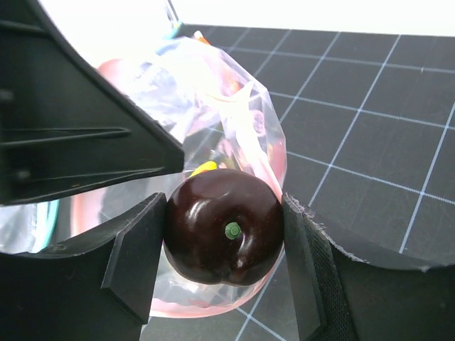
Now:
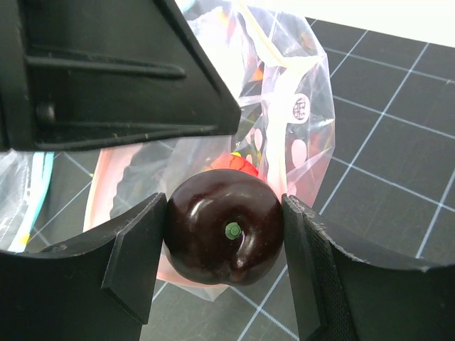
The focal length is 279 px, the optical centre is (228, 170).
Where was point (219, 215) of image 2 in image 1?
moved
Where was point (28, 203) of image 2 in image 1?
[35, 238]
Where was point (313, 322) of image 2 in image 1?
on the gripper
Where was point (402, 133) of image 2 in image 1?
[380, 127]
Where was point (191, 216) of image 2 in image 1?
moved
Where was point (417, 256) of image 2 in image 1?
[402, 249]
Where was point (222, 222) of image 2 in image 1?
moved
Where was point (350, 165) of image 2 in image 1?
[330, 165]
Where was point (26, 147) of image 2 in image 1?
moved
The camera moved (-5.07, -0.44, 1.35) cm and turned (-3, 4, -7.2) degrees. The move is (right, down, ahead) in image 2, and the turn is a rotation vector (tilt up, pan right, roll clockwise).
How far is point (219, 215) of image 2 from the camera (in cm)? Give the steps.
Same point in image 1: it moved, so can't triangulate
Depth ≈ 12.5 cm
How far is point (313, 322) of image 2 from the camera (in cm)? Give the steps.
Same point in image 1: it moves with the camera, so can't triangulate
Depth ≈ 9.5 cm
